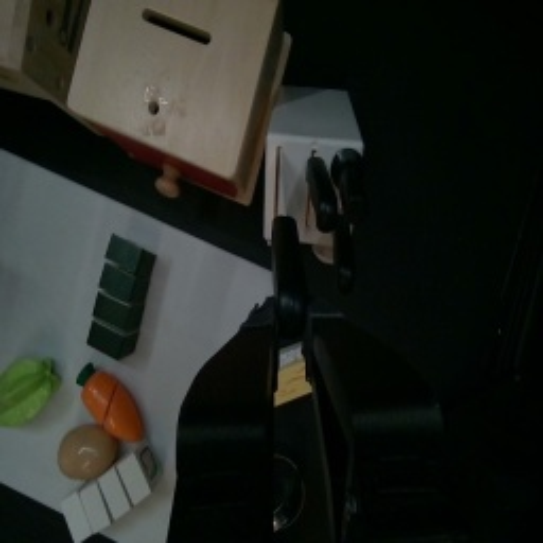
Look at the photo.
the surface at 24,518 camera range: 39 centimeters
depth to the surface at 83,179: 40 centimeters
3D dist the surface at 134,361 to the surface at 406,138: 36 centimeters
dist the surface at 24,518 to the surface at 126,342: 21 centimeters
